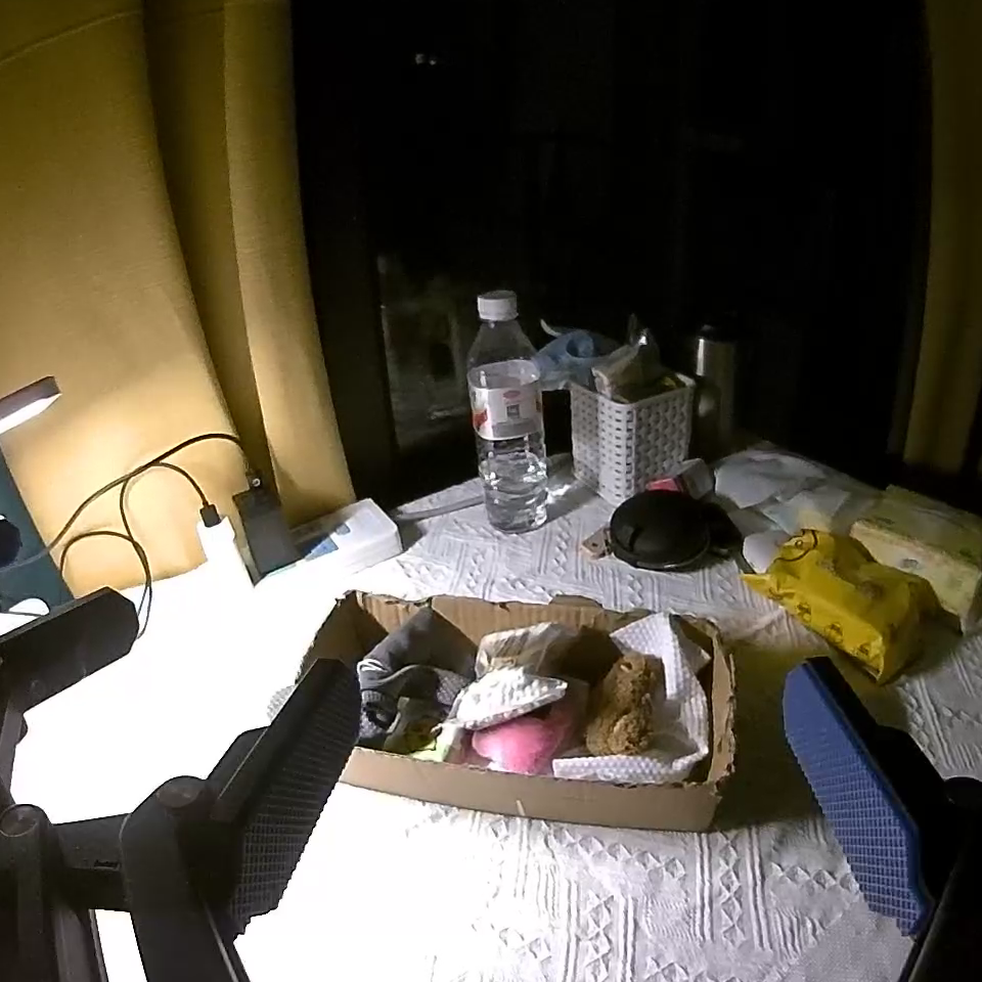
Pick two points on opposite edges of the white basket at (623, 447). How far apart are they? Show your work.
Physical size ≈ 12.2 cm
Edges: (571, 445), (690, 436)
Size in the image = √((690 − 571)² + (445 − 436)²) = 119 px
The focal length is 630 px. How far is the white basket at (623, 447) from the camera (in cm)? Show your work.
Depth = focal length × physical size / size in the image = 630 × 12.2 / 119 = 64.6 cm
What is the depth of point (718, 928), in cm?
27.7
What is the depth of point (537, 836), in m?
0.334
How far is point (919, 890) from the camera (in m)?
0.060
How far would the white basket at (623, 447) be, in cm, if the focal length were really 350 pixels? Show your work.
Depth = focal length × physical size / size in the image = 350 × 12.2 / 119 = 35.9 cm
